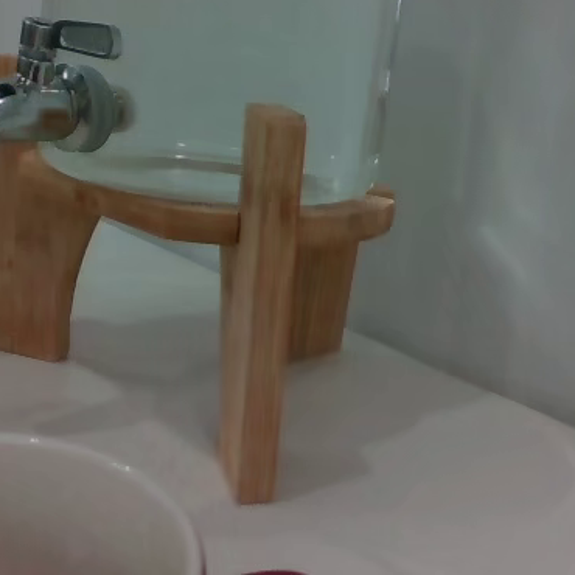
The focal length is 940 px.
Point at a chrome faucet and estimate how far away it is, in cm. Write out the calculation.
Position in the image: (52, 101)
Opposite edges: (27, 19), (33, 140)
Size in pixels = √((33 - 27)² + (140 - 19)²) = 121 px
Physical size ≈ 4.3 cm
Depth = focal length × physical size / size in pixels = 940 × 4.3 / 121 = 33.4 cm
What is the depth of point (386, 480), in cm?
37.9
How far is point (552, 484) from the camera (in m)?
0.395
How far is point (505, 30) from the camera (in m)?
0.465
